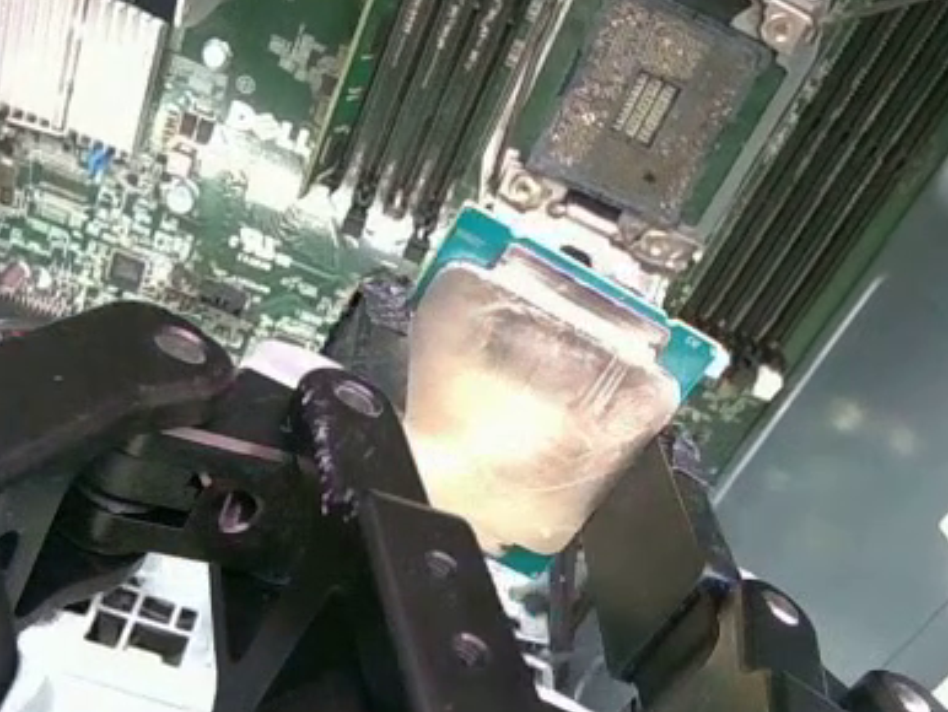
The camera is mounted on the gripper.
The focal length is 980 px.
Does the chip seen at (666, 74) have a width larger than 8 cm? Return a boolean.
false
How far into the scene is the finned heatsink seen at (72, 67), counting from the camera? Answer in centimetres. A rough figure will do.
I'd estimate 28 cm.
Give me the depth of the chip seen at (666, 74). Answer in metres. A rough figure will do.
Looks like 0.28 m.
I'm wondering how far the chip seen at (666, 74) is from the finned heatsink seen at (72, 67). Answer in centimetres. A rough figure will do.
Best guess: 17 cm.
